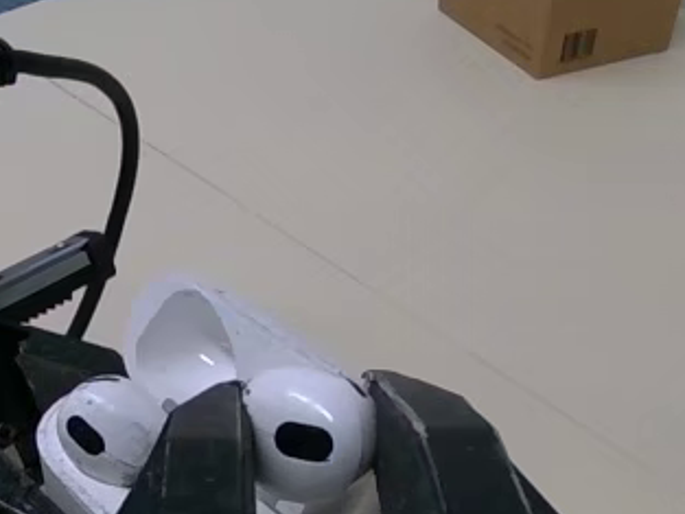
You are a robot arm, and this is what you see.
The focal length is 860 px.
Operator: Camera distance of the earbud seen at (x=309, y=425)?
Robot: about 3.6 in
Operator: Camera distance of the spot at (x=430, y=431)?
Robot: about 3.2 in
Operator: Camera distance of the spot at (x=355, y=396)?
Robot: about 3.7 in
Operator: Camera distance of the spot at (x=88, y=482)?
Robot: about 5.1 in
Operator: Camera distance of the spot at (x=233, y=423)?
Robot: about 3.2 in
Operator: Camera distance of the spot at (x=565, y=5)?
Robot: about 21.7 in
